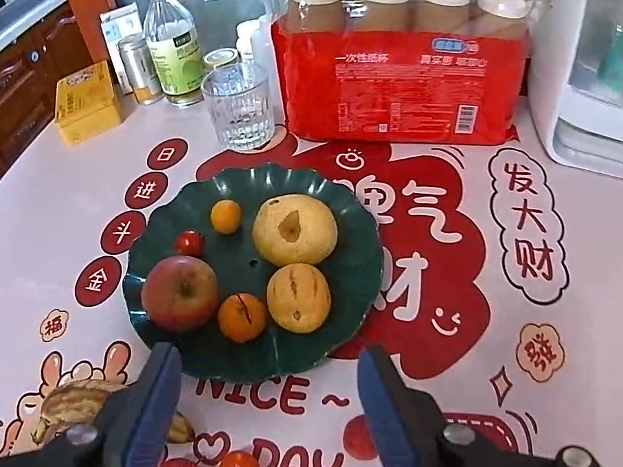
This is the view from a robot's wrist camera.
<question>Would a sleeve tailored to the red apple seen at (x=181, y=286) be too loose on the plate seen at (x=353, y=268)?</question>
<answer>No</answer>
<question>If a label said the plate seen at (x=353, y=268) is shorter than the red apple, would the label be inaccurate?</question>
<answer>Yes</answer>
